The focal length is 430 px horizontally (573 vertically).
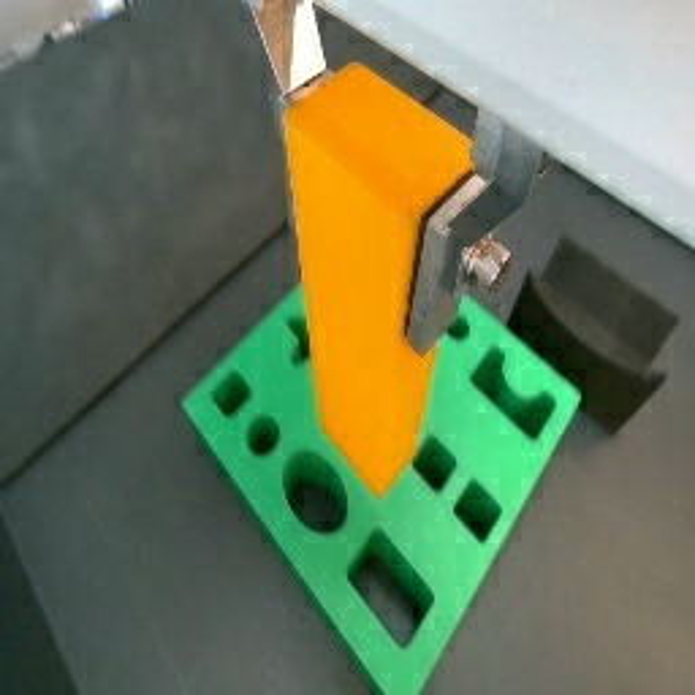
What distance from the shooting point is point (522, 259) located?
1.545 ft

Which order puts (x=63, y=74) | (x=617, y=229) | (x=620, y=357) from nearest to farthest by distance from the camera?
1. (x=63, y=74)
2. (x=620, y=357)
3. (x=617, y=229)

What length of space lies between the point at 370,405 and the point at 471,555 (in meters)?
0.16

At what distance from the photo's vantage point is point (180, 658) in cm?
30.4

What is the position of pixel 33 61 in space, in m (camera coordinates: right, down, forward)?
(-0.252, -0.179, 0.348)

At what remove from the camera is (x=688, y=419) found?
38.6cm

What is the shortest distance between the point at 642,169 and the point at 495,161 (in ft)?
0.14

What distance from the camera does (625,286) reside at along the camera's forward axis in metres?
0.41

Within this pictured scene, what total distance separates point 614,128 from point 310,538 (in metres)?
0.27

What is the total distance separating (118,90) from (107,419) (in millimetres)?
226

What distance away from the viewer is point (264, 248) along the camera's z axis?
477 millimetres

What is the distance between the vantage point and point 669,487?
0.36m

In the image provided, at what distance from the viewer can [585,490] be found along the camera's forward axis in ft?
1.17

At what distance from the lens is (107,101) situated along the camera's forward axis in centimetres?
38.0

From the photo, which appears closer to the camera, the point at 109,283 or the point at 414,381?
the point at 414,381

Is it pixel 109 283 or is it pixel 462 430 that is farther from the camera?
pixel 109 283

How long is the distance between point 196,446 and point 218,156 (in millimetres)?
225

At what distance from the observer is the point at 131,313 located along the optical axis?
403mm

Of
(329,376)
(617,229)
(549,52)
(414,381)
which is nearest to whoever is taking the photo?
(549,52)

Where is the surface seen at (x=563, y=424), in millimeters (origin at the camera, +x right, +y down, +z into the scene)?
(175, 44, 329)

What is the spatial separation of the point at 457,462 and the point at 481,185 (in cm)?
23.3

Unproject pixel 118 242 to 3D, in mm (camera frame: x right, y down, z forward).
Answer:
(-206, -75, 392)
